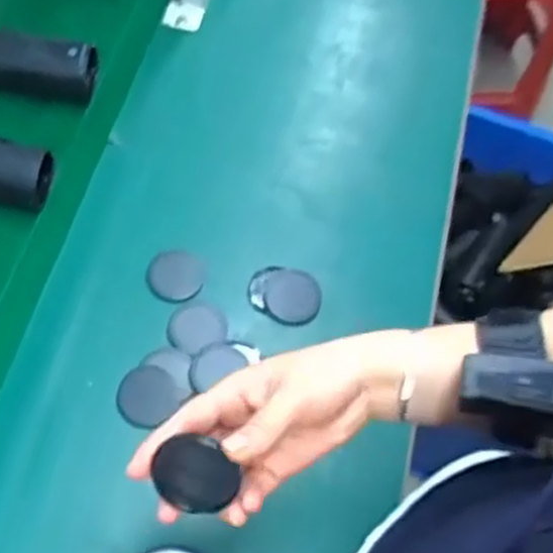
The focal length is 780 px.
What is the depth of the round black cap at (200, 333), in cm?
67.9
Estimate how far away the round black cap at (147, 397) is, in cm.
64.9
